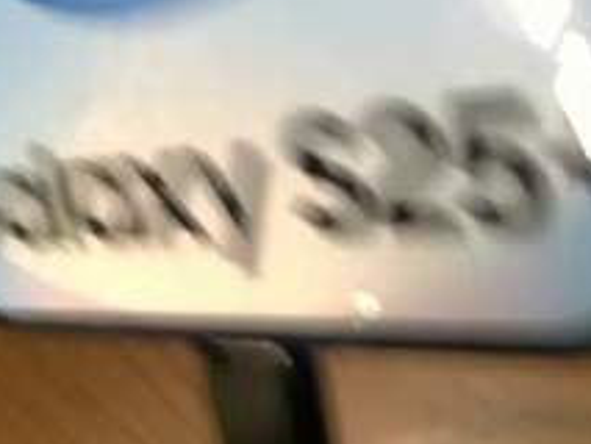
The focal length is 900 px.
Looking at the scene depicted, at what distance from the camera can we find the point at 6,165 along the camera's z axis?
80 millimetres

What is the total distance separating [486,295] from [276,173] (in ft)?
0.057

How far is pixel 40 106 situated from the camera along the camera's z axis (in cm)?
7.5

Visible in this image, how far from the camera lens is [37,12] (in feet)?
0.237

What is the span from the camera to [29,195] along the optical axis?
7.9 centimetres

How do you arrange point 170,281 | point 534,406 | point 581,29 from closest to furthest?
point 581,29
point 170,281
point 534,406

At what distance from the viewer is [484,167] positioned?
0.190 ft

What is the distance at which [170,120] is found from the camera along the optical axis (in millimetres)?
69

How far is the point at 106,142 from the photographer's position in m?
0.073

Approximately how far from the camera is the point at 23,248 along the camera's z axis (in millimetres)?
82

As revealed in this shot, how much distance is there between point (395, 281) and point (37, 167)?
3.4 centimetres

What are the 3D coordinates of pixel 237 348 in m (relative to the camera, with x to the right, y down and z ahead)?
(-0.005, 0.011, 0.076)

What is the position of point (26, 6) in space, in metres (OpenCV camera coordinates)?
(-0.022, -0.017, 0.073)

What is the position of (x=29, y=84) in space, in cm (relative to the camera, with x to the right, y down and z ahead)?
(-2.2, -1.1, 7.5)

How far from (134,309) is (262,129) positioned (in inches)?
0.87

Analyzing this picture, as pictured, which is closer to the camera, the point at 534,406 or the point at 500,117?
the point at 500,117

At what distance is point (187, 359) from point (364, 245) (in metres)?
0.260

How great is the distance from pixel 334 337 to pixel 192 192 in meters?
0.016

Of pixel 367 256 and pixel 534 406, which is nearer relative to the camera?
pixel 367 256

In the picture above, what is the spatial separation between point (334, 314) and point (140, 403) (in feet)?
0.884

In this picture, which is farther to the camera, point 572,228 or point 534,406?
point 534,406

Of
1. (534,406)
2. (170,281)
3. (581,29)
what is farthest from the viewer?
(534,406)

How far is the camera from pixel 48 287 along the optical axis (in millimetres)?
82
